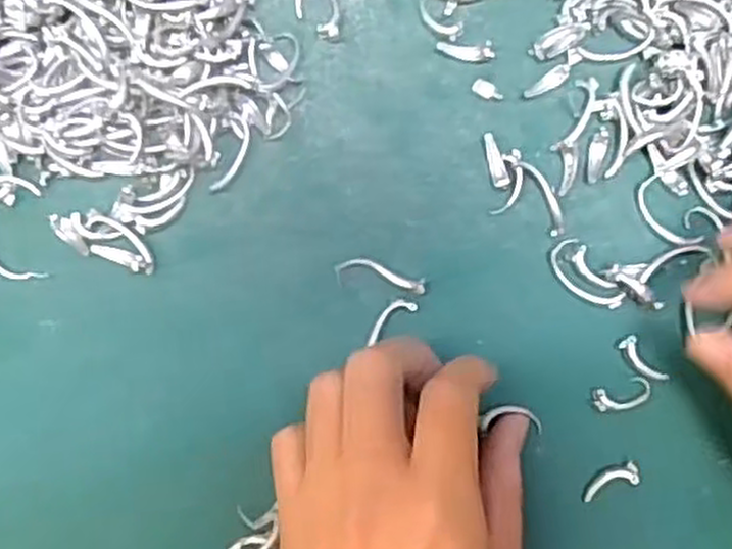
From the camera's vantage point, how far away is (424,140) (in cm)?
29.8

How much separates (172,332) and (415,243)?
0.298 ft

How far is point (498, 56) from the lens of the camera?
30.0 centimetres

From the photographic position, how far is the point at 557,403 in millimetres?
283

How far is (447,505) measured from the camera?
21.3 centimetres

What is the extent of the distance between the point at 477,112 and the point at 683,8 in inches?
3.32

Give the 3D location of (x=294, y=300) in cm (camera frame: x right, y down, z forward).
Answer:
(-2.5, 0.9, 28.8)

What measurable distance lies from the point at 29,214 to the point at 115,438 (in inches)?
3.35

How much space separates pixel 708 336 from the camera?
0.796 ft

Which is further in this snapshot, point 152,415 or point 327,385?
point 152,415

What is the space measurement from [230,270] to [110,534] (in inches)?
3.82

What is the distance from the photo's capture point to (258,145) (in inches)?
11.62

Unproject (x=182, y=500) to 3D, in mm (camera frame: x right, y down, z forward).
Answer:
(-62, 77, 277)

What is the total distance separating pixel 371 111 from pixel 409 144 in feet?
0.062

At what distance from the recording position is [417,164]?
29.6 cm

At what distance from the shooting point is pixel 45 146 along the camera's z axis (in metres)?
0.290

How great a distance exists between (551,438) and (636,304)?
0.055 meters

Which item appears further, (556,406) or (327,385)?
(556,406)

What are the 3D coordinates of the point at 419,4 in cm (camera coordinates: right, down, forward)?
(2.0, -10.1, 30.3)

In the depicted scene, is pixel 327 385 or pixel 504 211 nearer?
pixel 327 385

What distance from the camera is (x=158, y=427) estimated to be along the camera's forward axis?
0.922 ft
